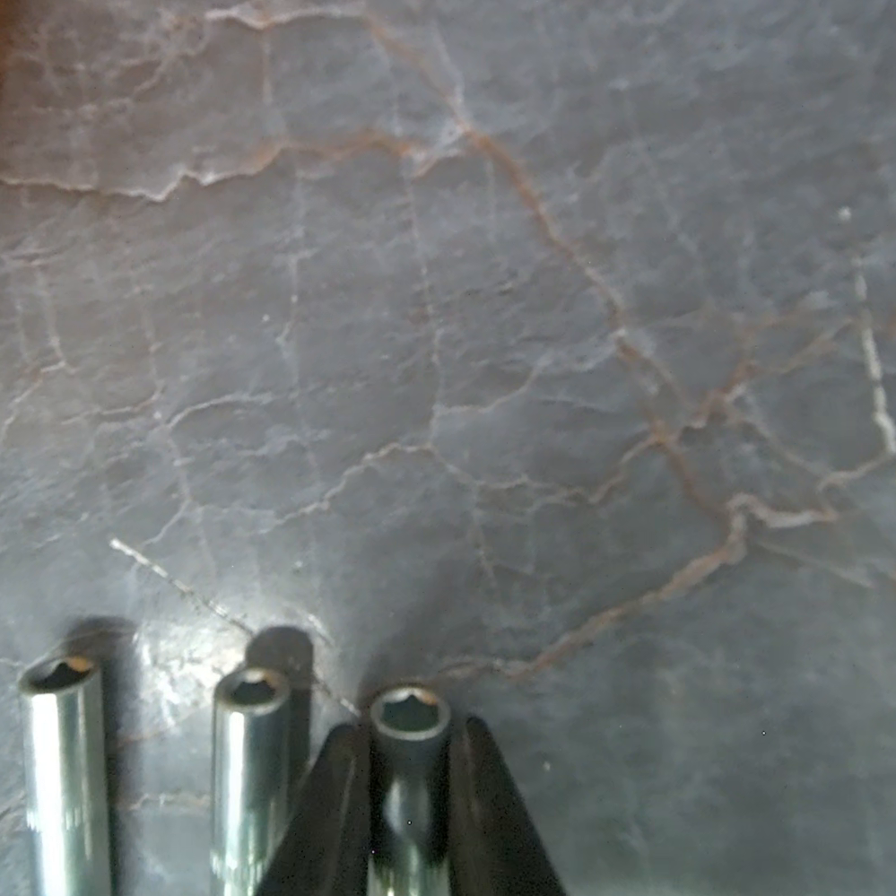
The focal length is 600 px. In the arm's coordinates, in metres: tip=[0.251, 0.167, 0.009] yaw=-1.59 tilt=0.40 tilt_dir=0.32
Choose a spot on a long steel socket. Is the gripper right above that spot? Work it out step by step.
Long steel socket: at (63, 683)
Spot straight below the gripper: (411, 751)
Gap right in the picture: about -0.056 m
Gap up in the picture: about 0.009 m
Picture right, in the arm's axes = (cos(yaw), sin(yaw)) = (cos(-1.59), sin(-1.59)) = (-0.019, -1.000)
Picture up, in the arm's axes = (-sin(yaw), cos(yaw)) = (1.000, -0.019)
Move = gap right * picture right + gap up * picture up = -0.056 * (-0.019, -1.000) + 0.009 * (1.000, -0.019) = (0.010, 0.056) m
Target = tip + move = (0.251, 0.167) + (0.010, 0.056) = (0.261, 0.223) m
Length of the move = sqrt(0.010^2 + 0.056^2) = 0.057 m
Lined up (within 0.02 m)? 0.057 >= 0.02, so no
